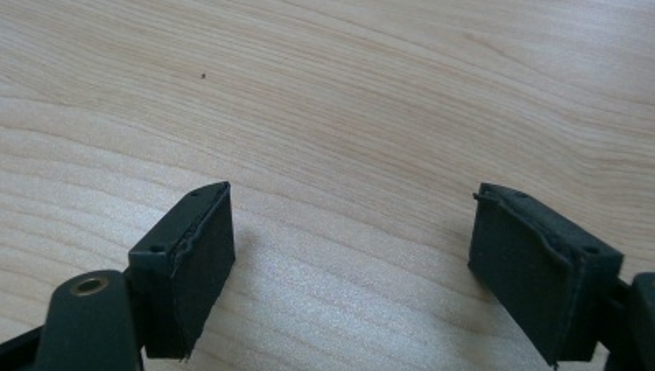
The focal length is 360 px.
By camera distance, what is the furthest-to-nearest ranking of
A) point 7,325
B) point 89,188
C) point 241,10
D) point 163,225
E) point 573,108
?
point 241,10 > point 573,108 > point 89,188 > point 7,325 > point 163,225

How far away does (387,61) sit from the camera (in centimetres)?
14.5

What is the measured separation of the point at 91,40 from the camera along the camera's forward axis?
0.149m

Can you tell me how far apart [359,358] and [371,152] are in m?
0.065

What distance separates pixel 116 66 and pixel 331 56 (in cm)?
8.7

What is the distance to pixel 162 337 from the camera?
0.065 m

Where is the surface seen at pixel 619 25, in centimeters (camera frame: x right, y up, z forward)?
(12.8, 7.0, 15.8)

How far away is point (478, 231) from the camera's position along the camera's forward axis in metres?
0.088

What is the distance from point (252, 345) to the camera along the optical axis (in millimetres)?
95

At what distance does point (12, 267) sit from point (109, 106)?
6.2 centimetres

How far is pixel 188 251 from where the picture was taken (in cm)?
6.7

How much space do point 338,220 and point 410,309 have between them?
3.3 cm

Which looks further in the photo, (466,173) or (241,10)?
(241,10)

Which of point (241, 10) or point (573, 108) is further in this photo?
point (241, 10)

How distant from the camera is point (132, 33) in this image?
151mm

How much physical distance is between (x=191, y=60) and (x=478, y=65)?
0.382 ft

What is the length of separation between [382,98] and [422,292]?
72mm

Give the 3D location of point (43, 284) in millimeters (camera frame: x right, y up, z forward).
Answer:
(-82, -28, 100)

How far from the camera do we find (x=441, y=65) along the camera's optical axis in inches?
5.70

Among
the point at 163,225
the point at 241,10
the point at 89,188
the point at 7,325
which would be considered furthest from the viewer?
the point at 241,10

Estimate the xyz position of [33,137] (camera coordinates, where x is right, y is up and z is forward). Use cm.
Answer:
(-10.5, 1.7, 12.4)

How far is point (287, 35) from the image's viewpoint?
15.2 centimetres
